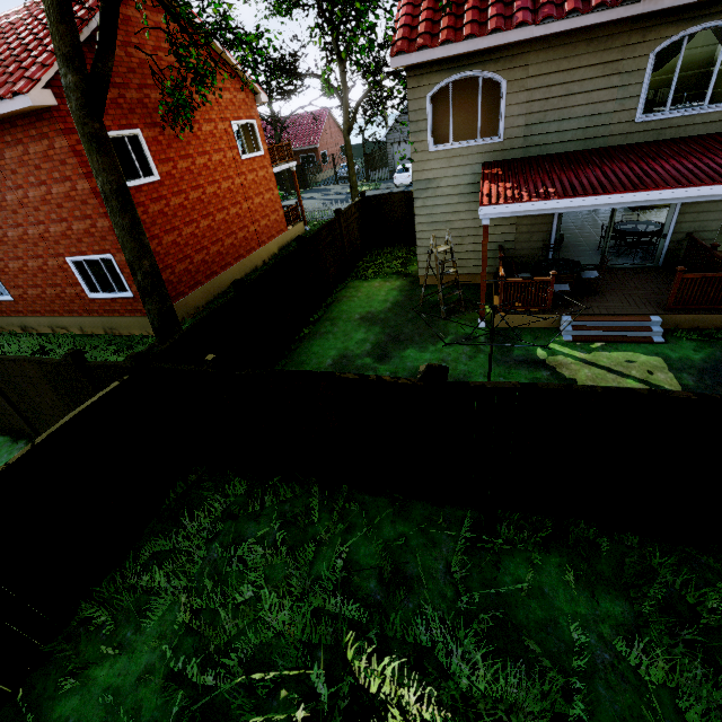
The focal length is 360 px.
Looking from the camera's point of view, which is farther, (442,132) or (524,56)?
(442,132)

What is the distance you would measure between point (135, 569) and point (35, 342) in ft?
39.3

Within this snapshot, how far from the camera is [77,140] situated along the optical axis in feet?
31.0

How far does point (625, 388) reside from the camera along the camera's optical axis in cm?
374

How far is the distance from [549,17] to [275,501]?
38.0 ft

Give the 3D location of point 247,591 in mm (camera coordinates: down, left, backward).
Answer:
(3120, 1534, -4883)

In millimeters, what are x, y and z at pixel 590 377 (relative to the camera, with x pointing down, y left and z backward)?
(339, -4760, -7484)

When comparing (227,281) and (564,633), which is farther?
(227,281)

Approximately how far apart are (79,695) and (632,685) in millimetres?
6133

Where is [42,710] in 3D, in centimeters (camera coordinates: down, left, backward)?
(404, 369, -418)

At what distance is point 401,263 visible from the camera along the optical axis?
14.9 metres

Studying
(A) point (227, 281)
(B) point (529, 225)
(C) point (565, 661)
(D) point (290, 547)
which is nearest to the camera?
(C) point (565, 661)

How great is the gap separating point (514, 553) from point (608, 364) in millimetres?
4998

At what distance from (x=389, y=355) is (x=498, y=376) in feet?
8.78

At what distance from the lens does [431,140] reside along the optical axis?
10.2 m

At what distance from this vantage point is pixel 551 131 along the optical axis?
9375 millimetres

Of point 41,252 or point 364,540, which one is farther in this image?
point 41,252

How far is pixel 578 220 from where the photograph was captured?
15.0 meters

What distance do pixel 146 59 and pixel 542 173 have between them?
1233cm

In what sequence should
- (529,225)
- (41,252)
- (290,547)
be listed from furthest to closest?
(41,252), (529,225), (290,547)

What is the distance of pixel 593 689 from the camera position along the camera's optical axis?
3691 millimetres

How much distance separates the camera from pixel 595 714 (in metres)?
3.52

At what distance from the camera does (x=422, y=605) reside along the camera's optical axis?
452cm
